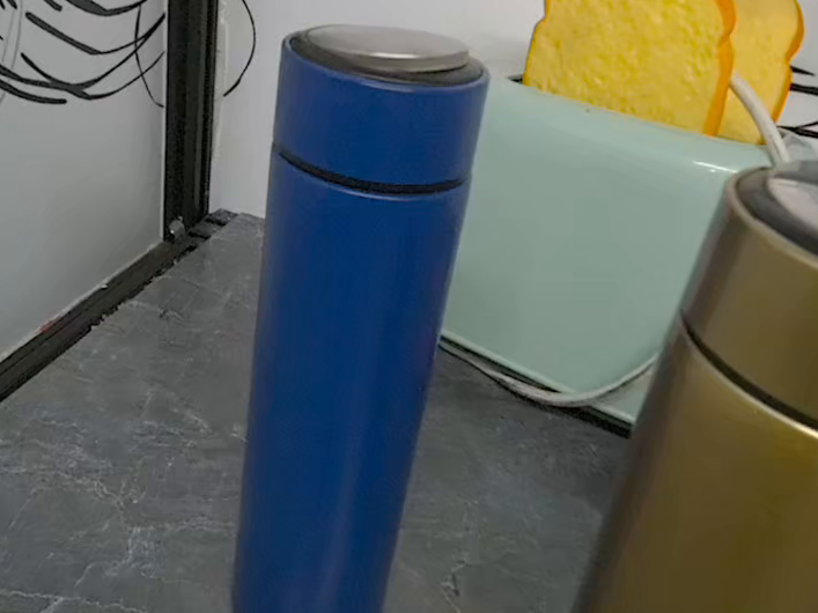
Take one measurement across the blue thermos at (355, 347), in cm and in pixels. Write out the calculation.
Actual size ≈ 5.9 cm
Edge pixels: (255, 336), (434, 357)
Apparent size = √((434 − 255)² + (357 − 336)²) = 180 px
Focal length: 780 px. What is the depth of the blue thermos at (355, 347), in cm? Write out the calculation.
Depth = focal length × actual size ÷ apparent size = 780 × 5.9 ÷ 180 = 25.6 cm
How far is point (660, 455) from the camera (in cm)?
17.0
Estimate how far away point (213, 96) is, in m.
0.641
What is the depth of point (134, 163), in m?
0.608
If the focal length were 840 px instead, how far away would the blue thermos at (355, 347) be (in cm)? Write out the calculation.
Depth = focal length × actual size ÷ apparent size = 840 × 5.9 ÷ 180 = 27.5 cm
